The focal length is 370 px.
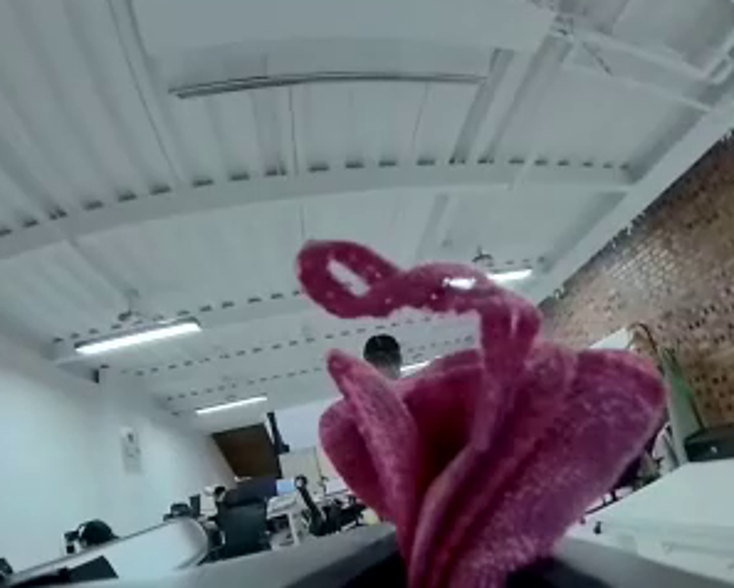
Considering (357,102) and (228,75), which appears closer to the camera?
(228,75)

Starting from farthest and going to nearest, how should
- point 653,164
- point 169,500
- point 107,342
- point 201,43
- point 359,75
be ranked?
point 169,500
point 107,342
point 653,164
point 359,75
point 201,43

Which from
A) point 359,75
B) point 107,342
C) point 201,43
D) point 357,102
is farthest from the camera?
point 107,342

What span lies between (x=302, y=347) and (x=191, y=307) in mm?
2012

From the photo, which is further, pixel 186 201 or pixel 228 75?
pixel 186 201

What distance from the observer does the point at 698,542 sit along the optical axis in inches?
19.20

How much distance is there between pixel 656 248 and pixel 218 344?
501.1 centimetres

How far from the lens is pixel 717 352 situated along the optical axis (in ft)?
6.78

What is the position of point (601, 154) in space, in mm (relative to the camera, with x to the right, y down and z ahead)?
(1930, -1254, 2711)

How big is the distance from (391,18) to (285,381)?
5.87 m

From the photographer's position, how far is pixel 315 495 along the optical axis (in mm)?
5033

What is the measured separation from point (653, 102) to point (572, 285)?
86.89 inches

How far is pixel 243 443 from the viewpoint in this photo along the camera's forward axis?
675.8cm

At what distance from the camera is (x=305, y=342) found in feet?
17.58

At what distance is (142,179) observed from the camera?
2239mm

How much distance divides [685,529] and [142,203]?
9.906 feet

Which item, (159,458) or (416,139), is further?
(159,458)

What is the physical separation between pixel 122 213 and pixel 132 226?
121mm

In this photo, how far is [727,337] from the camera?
1.98 m

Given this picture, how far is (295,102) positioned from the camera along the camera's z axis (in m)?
2.02

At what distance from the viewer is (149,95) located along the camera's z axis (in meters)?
1.76

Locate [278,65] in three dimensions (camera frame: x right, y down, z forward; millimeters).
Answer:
(-399, -962, 1500)

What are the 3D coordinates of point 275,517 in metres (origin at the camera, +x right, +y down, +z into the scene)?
(-1.463, 3.230, 4.966)
